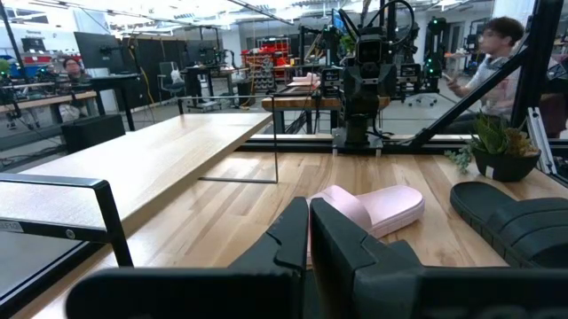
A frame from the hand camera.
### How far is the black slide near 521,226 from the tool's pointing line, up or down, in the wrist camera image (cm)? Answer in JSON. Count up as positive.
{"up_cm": -12.7}

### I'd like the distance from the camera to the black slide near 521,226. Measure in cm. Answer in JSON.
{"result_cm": 32.9}

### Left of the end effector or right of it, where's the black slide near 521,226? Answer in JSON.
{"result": "right"}

